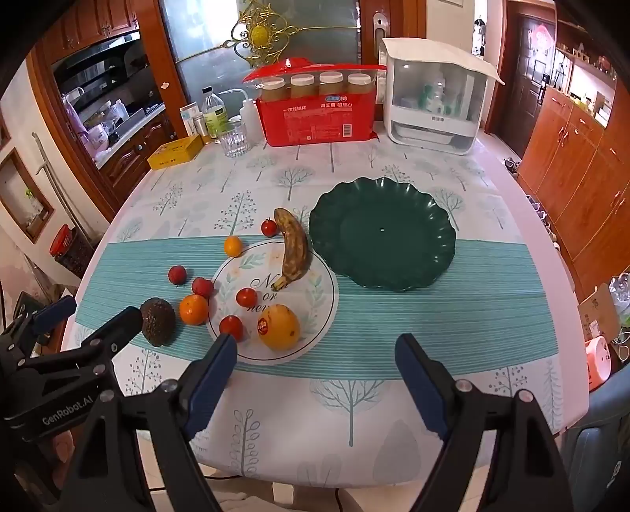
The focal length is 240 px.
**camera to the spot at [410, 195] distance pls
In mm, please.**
410

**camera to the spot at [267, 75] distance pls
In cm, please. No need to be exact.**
41

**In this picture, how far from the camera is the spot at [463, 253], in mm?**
354

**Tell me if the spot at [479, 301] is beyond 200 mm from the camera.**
Yes

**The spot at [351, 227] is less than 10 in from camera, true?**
No

